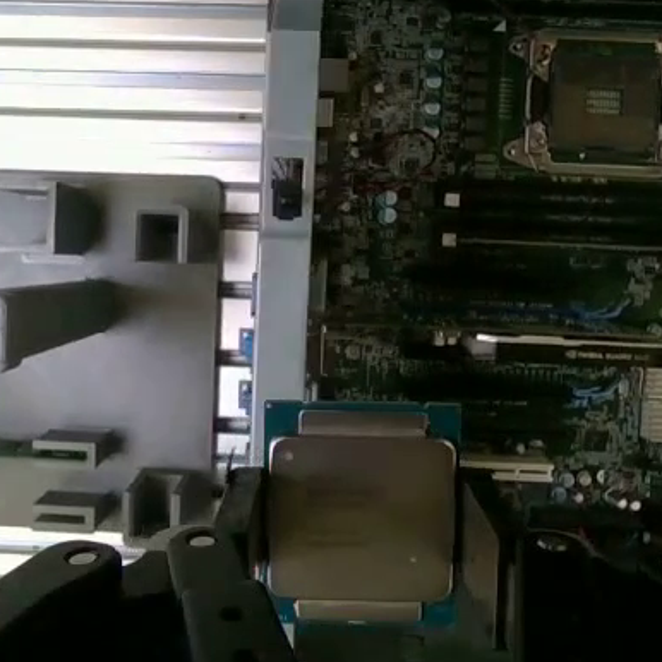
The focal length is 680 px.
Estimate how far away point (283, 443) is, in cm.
15.6
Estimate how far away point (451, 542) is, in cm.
15.6
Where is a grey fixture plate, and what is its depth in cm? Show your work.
Pixel: (138, 379)
Opposite edges: (15, 523), (24, 174)
Span in pixels = sqrt((24 - 15)**2 + (523 - 174)**2) = 349 px
True span ~ 20.5 cm
Depth = focal length * true span / span in pixels = 680 * 20.5 / 349 = 39.9 cm
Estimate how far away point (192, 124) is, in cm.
38.8
